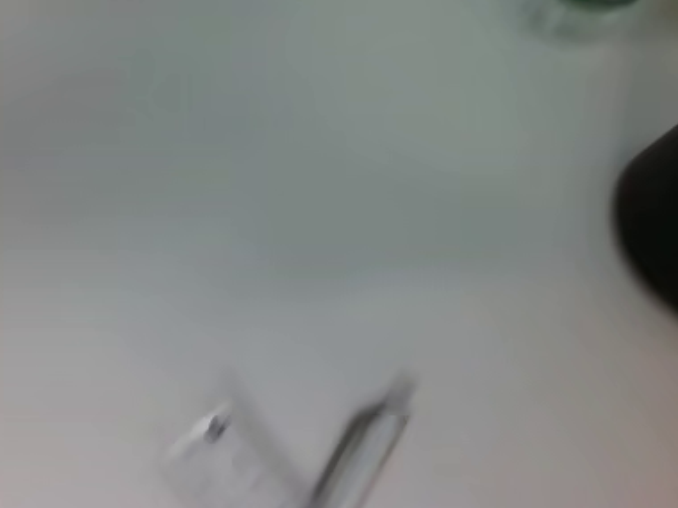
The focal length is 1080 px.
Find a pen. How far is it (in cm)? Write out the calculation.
Position in the image: (357, 467)
Endpoints: (337, 444), (382, 469)
Size in the image = sqrt((382 - 337)**2 + (469 - 444)**2) = 51 px
Real size ~ 1.6 cm
Depth = focal length * real size / size in the image = 1080 * 1.6 / 51 = 33.9 cm
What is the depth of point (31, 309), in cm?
33.2
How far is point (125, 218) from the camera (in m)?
0.353
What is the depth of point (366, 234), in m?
0.376
